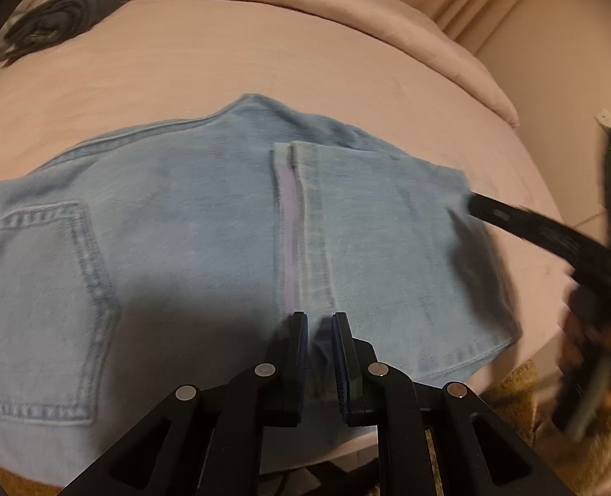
Is the surface at 444,346 located more distant from the camera compared to the surface at 204,75? Answer yes or no.
no
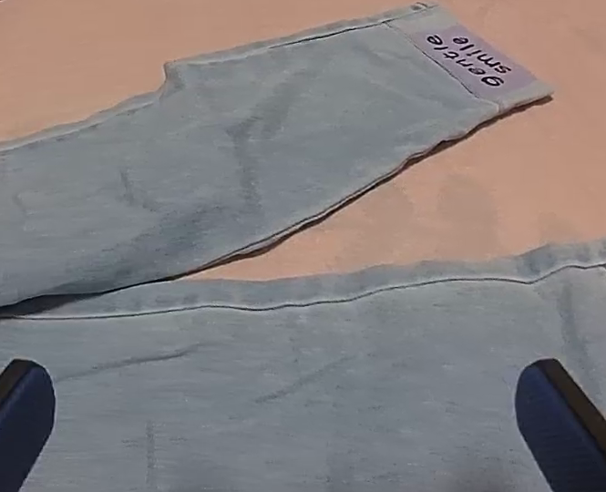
Is the surface at 422,223 located more distant from the camera compared to the surface at 323,16? Answer yes or no.
no
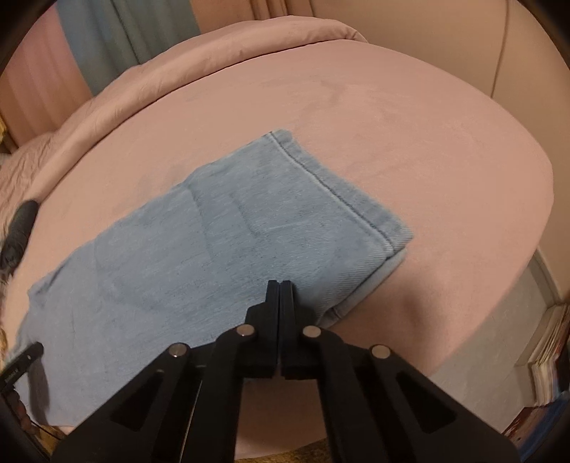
Is the surface at 117,284 located more distant from the camera compared to the surface at 231,320? Answer yes or no.
yes
